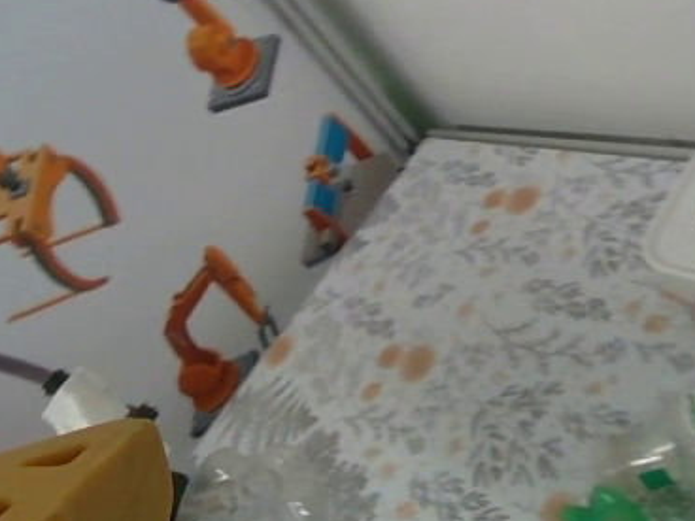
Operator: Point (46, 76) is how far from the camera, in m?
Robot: Roughly 0.792 m.
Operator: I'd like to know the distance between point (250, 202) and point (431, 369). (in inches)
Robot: Roughly 13.8 in.
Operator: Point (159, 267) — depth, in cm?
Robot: Roughly 89.9 cm.
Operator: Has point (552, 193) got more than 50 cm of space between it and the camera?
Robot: Yes.
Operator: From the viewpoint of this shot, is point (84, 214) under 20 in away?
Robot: No.
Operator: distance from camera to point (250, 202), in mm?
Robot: Roughly 941 mm.
